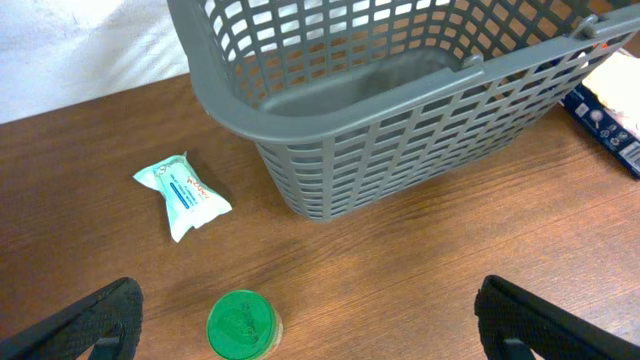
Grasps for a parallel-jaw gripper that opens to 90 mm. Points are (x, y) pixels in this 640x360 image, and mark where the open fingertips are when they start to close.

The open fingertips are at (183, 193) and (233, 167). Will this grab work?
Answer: No

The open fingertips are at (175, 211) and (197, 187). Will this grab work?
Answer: No

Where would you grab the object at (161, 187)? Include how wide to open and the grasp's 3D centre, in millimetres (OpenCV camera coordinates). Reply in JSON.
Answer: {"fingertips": [[161, 211], [210, 179]], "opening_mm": 80, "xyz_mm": [-196, 22, 473]}

